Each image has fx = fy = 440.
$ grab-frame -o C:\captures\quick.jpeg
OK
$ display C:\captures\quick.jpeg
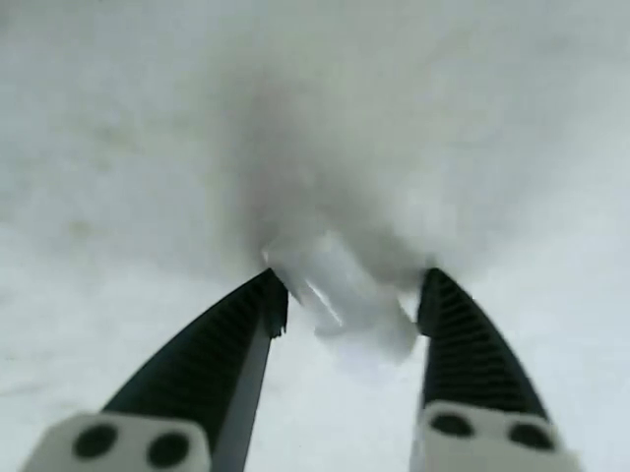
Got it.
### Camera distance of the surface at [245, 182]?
116 mm

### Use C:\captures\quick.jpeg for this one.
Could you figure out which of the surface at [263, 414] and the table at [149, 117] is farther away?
the surface at [263, 414]

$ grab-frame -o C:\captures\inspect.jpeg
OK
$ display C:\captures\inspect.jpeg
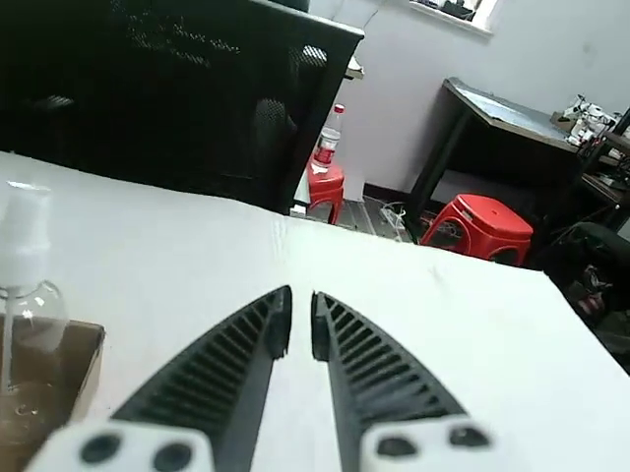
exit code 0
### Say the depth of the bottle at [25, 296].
188 mm

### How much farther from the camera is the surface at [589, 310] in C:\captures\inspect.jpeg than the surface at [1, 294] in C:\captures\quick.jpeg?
1624 mm

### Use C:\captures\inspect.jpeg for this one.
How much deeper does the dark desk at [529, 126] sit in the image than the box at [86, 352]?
1505 mm

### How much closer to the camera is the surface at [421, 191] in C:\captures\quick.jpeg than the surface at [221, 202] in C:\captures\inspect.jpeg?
381 mm

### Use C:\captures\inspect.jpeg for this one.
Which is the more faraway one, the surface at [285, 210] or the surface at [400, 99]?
the surface at [400, 99]

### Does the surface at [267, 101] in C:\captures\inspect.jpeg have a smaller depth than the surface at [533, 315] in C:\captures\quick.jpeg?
no

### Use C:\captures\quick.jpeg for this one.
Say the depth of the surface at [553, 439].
75 mm

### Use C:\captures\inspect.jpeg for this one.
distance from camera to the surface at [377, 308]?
431 mm

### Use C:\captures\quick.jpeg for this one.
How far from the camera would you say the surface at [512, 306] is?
138 mm

